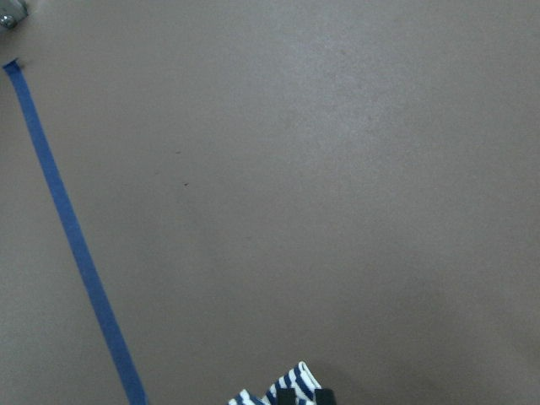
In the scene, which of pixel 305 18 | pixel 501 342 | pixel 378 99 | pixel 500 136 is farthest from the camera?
pixel 305 18

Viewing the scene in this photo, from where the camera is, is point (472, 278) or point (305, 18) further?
point (305, 18)

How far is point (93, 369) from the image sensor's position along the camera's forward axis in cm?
20.6

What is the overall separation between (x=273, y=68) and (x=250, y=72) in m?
0.015

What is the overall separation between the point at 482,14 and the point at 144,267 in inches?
9.09

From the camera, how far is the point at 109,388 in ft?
0.661

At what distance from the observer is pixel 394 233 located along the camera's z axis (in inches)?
7.51

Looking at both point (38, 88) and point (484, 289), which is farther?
point (38, 88)

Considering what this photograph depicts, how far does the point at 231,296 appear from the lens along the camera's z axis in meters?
0.200

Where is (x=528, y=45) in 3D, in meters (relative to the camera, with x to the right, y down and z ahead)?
(0.133, -0.081, 0.201)

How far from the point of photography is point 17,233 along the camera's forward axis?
242mm

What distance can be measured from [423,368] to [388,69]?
6.01 inches

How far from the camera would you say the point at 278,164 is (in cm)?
21.5

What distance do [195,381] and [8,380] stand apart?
113mm

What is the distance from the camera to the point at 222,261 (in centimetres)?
20.7

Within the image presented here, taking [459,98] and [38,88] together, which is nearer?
[459,98]

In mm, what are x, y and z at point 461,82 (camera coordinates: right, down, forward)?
(99, -62, 204)

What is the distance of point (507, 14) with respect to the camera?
0.683 ft

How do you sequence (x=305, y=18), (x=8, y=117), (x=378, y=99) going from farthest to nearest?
(x=8, y=117) → (x=305, y=18) → (x=378, y=99)

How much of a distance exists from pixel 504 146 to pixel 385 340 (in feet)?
0.360

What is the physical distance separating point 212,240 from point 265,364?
68 mm

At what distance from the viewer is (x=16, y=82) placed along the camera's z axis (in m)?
0.277

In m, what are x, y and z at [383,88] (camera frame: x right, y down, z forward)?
(0.061, -0.062, 0.213)
